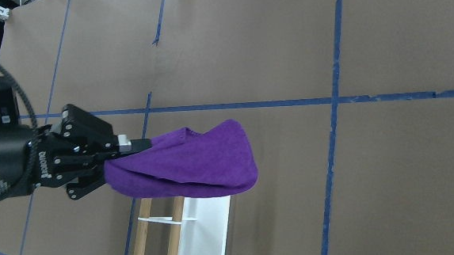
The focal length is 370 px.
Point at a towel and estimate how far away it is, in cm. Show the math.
Position in the image: (192, 164)
Opposite edges: (106, 179), (252, 153)
Span in the image = √((252 - 106)² + (179 - 153)²) = 148 px
Actual span ≈ 17.2 cm
Depth = focal length · actual span / span in the image = 370 · 17.2 / 148 = 43.0 cm
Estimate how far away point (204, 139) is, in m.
0.432
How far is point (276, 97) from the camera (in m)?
0.615
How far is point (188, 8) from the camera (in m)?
0.786
